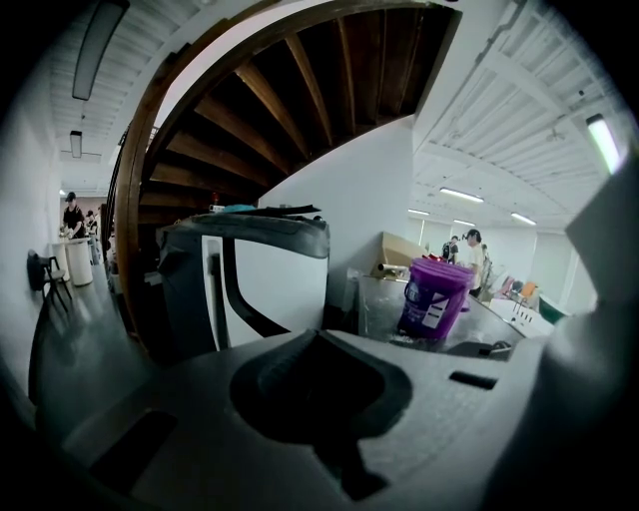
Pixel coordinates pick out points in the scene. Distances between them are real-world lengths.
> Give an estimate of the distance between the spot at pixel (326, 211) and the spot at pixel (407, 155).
roughly 1.11 m
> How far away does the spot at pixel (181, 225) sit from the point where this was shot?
roughly 0.40 m
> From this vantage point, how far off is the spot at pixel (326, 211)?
roughly 1.60 m
